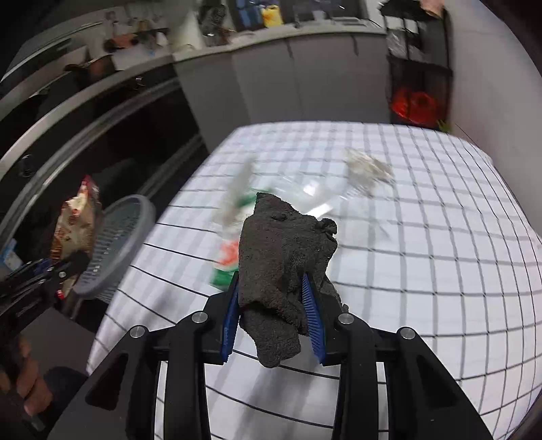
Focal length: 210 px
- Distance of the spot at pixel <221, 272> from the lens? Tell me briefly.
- The depth is 20.9 cm.
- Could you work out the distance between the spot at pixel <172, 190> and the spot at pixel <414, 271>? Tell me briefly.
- Estimated: 80.4 cm.
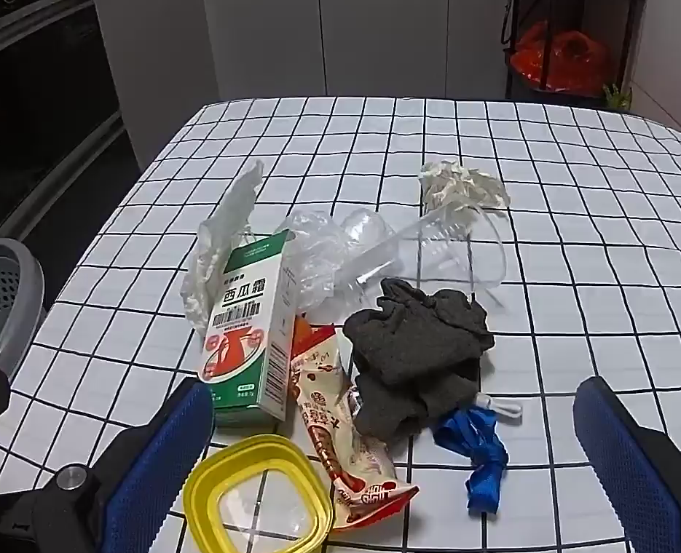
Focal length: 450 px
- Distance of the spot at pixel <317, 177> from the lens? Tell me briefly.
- The depth is 43.8 cm.
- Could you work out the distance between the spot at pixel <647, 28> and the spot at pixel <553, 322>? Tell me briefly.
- Estimated: 77.5 cm.
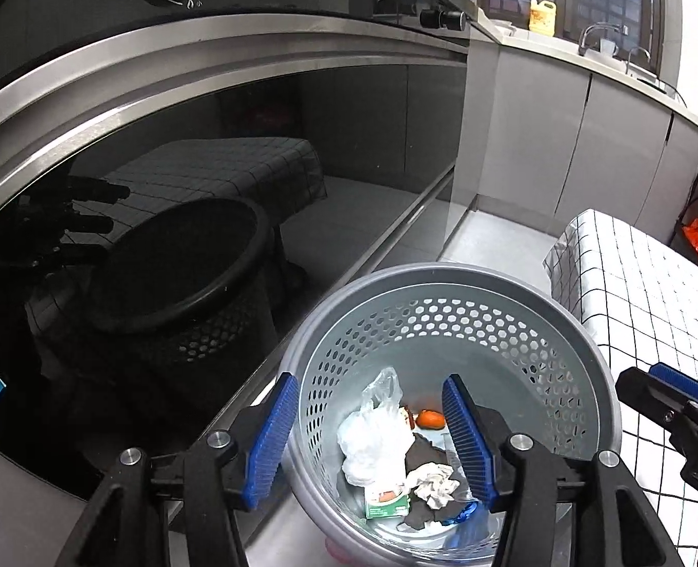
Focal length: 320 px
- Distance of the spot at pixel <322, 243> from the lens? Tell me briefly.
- The depth is 33.4 cm.
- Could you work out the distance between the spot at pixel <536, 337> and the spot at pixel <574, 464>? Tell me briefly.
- Estimated: 23.7 cm.
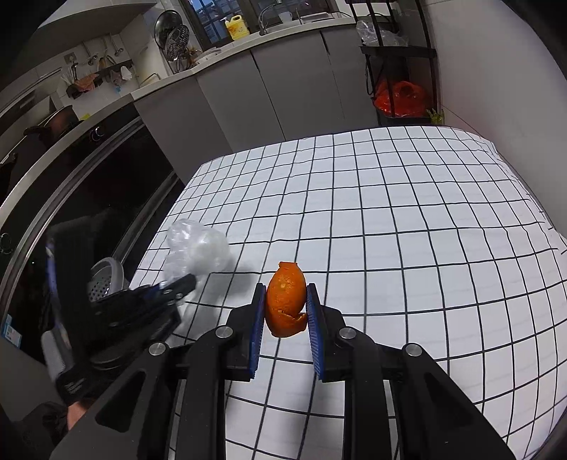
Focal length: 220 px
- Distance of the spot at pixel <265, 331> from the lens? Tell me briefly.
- The depth is 20.1 cm.
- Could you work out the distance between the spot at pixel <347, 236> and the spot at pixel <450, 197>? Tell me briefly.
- Estimated: 16.0 cm.
